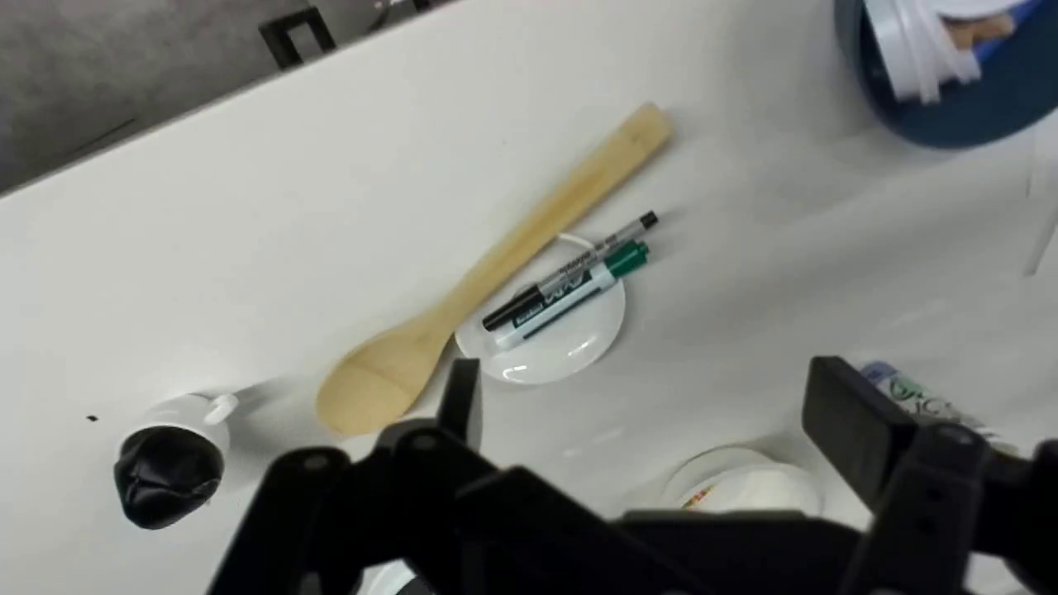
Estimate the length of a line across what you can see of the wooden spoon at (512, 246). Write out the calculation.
Actual span ≈ 29.5 cm
Endpoints: (332, 427), (654, 105)
Apparent span = sqrt((654 - 332)^2 + (427 - 105)^2) = 455 px
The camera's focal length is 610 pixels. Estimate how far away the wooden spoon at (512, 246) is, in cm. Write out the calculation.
Distance = focal length * actual span / apparent span = 610 * 29.5 / 455 = 39.5 cm
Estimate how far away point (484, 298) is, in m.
0.413
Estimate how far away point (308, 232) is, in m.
0.383
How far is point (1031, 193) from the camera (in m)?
0.455
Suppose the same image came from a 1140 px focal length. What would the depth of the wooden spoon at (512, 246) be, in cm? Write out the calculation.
Distance = focal length * actual span / apparent span = 1140 * 29.5 / 455 = 73.9 cm
